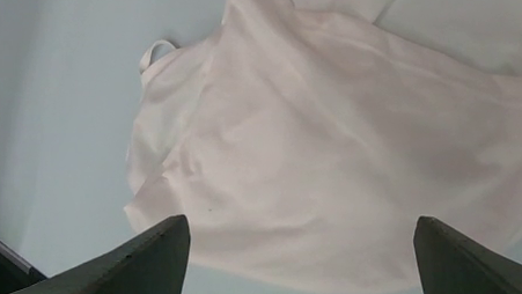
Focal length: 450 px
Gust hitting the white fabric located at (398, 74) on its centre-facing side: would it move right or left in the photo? Right
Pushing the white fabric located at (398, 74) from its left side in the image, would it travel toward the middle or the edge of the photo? The edge
